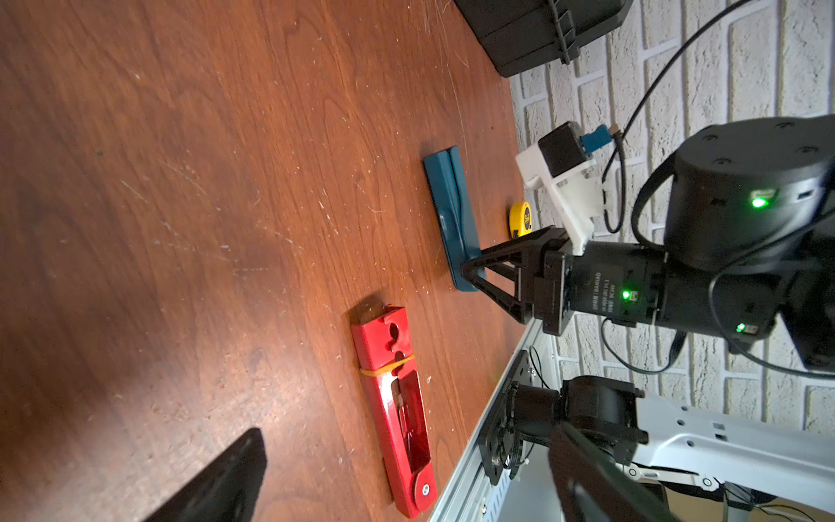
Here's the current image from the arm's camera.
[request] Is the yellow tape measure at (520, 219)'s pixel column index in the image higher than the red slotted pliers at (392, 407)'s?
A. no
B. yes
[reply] B
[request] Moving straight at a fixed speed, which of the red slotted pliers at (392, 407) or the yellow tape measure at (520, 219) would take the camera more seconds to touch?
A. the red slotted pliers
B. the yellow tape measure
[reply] B
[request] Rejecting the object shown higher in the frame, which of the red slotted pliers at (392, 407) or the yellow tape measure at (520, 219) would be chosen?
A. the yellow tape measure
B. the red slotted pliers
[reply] B
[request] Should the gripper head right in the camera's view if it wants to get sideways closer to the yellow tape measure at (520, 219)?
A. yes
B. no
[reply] A
